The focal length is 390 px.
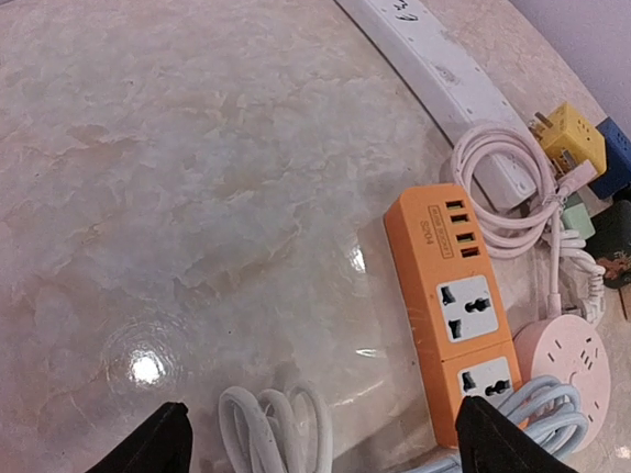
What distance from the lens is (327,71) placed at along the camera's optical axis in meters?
0.295

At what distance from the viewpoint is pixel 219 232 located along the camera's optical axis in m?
0.216

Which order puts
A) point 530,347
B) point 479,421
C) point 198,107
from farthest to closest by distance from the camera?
point 198,107, point 530,347, point 479,421

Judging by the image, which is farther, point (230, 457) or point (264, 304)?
point (264, 304)

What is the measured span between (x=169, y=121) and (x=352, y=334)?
176 mm

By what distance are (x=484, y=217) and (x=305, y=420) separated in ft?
0.577

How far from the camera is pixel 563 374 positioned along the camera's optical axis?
21.2 cm

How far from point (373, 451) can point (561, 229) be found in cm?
22.3

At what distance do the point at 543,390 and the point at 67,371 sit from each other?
10.12 inches

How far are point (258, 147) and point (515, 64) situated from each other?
0.376 meters

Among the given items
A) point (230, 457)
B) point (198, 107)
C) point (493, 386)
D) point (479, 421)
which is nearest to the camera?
point (479, 421)

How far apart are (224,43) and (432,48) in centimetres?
17.9

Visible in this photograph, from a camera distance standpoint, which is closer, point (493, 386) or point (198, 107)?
point (493, 386)

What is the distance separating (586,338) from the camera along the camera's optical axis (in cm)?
23.1

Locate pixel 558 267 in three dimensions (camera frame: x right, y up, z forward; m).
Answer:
(0.204, -0.027, 0.282)

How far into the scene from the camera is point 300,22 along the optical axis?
1.032ft

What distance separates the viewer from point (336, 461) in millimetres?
183

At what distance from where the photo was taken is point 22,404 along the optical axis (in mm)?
145

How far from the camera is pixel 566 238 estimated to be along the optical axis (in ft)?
0.868

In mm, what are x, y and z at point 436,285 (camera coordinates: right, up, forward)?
(68, -28, 210)

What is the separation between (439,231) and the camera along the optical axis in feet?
0.736

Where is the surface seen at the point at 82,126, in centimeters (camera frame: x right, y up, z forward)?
(-15.1, 7.0, 21.4)

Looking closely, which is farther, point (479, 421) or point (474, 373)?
point (474, 373)
